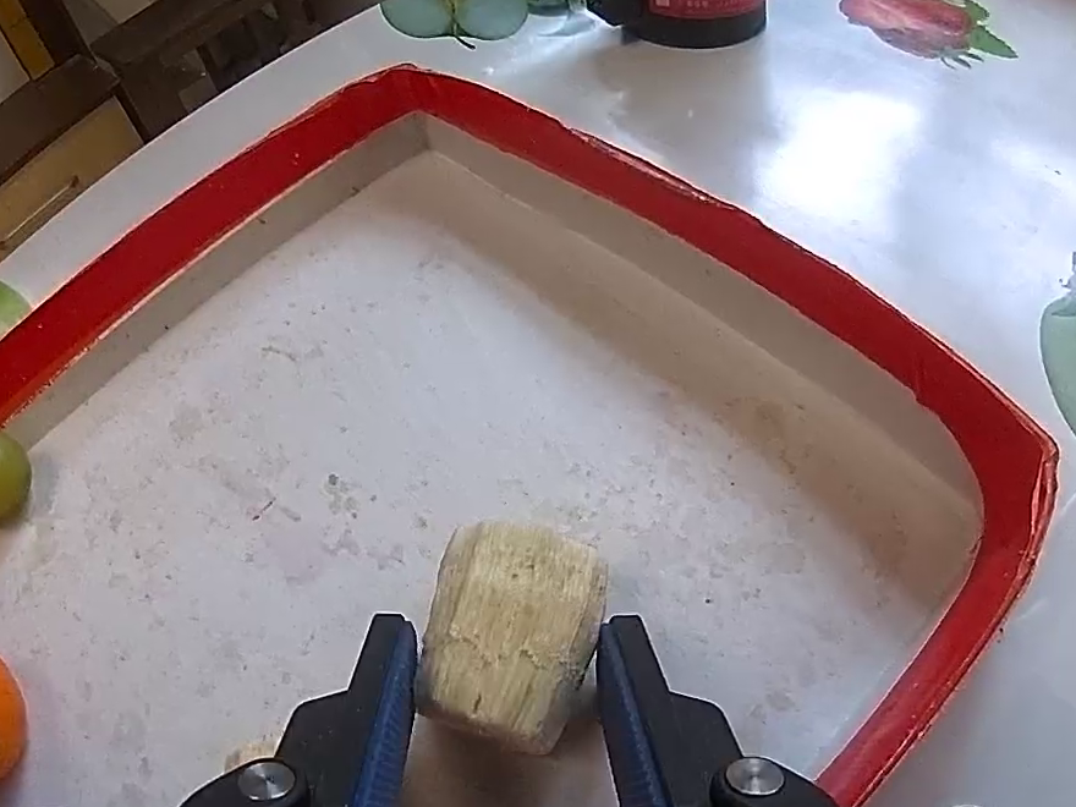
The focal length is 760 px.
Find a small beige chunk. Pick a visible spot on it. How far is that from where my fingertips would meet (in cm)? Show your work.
Where the fingertips would meet: at (504, 651), depth ~ 12.9 cm
Small beige chunk: at (516, 603), depth ~ 11.5 cm
Forward = object depth - fingertip depth = 11.5 - 12.9 = -1.4 cm
Right of the fingertips ~ 0.2 cm
Down from the fingertips ~ -1.2 cm
Distance = sqrt(forward**2 + right**2 + down**2) = sqrt((-1.4)**2 + 0.2**2 + (-1.2)**2) = 1.9 cm
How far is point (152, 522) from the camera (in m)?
0.167
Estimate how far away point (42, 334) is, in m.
0.180
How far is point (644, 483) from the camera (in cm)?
14.9
